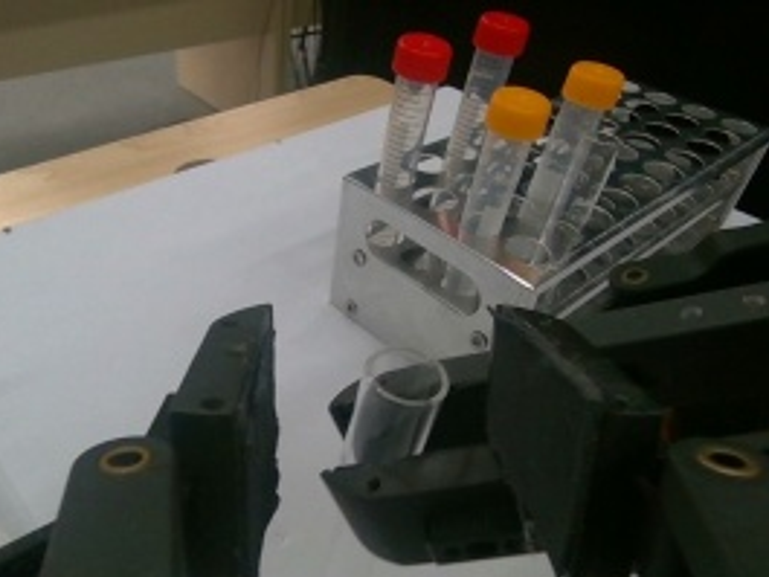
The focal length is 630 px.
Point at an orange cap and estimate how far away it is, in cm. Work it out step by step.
Pixel: (517, 117)
Opposite edges: (488, 114), (549, 114)
Size in pixels = 549 - 488 = 61 px
True size: about 2.0 cm
Depth = focal length * true size / size in pixels = 630 * 2.0 / 61 = 20.7 cm
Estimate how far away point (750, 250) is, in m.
0.125
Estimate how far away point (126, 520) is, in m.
0.067
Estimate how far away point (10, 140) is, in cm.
189.9
